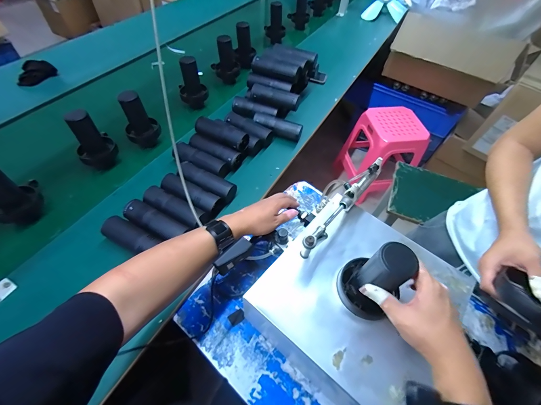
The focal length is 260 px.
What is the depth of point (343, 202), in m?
0.490
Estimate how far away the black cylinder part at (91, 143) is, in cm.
69.9
